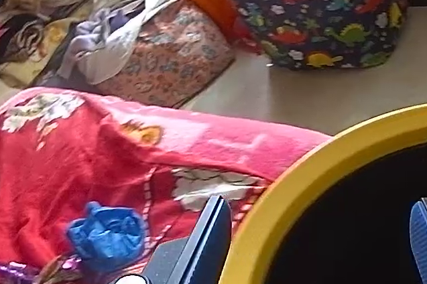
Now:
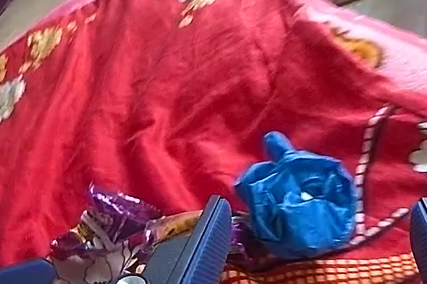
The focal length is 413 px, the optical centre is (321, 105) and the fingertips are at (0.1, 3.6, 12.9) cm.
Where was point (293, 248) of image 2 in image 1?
[100, 260]
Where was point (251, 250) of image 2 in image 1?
[86, 272]
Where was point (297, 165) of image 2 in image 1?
[100, 215]
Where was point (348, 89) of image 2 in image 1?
[133, 162]
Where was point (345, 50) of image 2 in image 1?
[133, 137]
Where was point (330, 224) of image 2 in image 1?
[125, 244]
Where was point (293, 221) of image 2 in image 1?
[96, 244]
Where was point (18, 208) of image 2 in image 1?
out of view
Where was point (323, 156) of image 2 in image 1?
[119, 207]
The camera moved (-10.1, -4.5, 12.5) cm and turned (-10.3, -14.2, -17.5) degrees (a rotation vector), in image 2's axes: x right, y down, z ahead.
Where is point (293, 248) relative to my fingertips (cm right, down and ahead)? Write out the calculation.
Match in image 1: (100, 260)
Lens distortion: too large to triangulate
Depth by eye ≈ 18.5 cm
Right of the camera ≈ -1.3 cm
Down from the camera ≈ 6.7 cm
Offset = (right, down, depth) - fingertips = (-1.3, 6.7, 18.5) - (0.1, 3.6, 12.9) = (-1.4, 3.1, 5.6) cm
Between the fingers? no
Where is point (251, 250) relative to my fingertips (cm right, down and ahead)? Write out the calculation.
Match in image 1: (86, 272)
Lens distortion: too large to triangulate
Depth by eye ≈ 19.7 cm
Right of the camera ≈ -3.5 cm
Down from the camera ≈ 7.3 cm
Offset = (right, down, depth) - fingertips = (-3.5, 7.3, 19.7) - (0.1, 3.6, 12.9) = (-3.6, 3.7, 6.8) cm
Between the fingers? no
